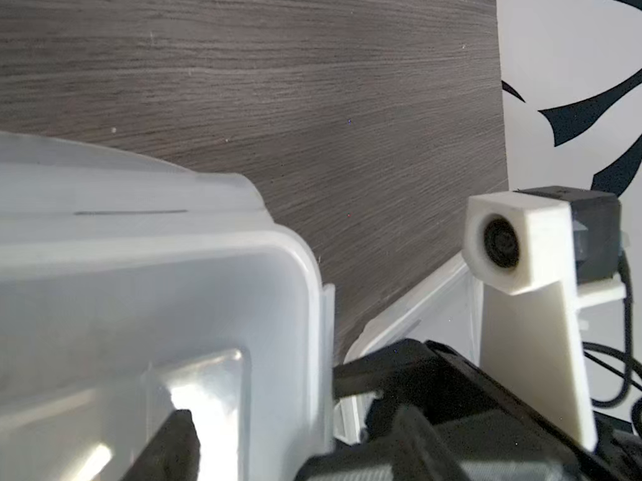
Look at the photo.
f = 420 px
Find the distance between the surface at <203, 134> and the surface at <151, 462>. Round it.
=> 13 cm.
What's the distance from my viewpoint to the surface at <422, 467>? Round it.
=> 8 cm.
What's the distance between the surface at <417, 206> and the surface at <422, 467>? Round it.
=> 26 cm.
Please tell me the depth of the surface at <551, 302> as seen from the camera. Round it.
=> 16 cm.
Give me the direct distance from the surface at <555, 445> to the surface at <153, 98>. Round it.
=> 19 cm.
In this picture, how far from the camera is the surface at <151, 462>? Round it.
=> 8 cm.
Checking: how far is the surface at <153, 98> from my camera right now? Round it.
=> 16 cm.
